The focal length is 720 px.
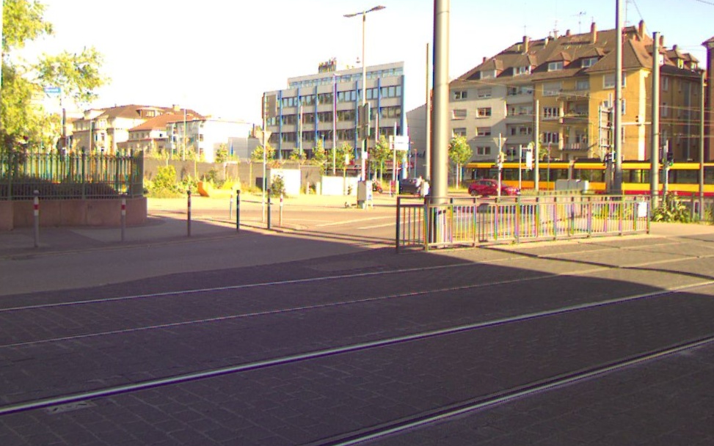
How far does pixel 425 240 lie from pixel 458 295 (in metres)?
5.95

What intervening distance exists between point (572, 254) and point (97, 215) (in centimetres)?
1054

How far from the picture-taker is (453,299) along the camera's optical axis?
810 centimetres

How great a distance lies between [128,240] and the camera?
13843 millimetres

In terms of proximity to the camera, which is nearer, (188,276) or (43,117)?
(188,276)

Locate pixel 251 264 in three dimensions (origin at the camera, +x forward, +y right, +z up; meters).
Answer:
(10.15, -1.51, -0.56)

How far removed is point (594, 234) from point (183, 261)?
991 centimetres

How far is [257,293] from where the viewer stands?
808 cm

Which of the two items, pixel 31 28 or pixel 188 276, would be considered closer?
pixel 188 276

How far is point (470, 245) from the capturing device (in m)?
13.8

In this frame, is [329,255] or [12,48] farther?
[12,48]

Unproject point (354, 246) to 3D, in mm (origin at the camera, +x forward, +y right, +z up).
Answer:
(12670, -91, -389)

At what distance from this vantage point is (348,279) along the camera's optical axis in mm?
9329

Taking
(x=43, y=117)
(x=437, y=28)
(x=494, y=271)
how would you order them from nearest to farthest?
(x=494, y=271) < (x=437, y=28) < (x=43, y=117)

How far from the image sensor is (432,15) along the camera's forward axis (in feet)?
46.6

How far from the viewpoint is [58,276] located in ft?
29.7

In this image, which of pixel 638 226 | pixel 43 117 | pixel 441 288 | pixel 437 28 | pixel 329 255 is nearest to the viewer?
pixel 441 288

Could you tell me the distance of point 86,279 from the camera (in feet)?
28.6

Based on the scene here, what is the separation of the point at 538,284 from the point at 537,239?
621 cm

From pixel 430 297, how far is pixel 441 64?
715cm

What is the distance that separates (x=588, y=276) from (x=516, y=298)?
8.05ft

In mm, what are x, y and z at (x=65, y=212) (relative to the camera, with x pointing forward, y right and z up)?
(16278, -6888, 214)

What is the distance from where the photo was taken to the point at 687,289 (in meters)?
9.62
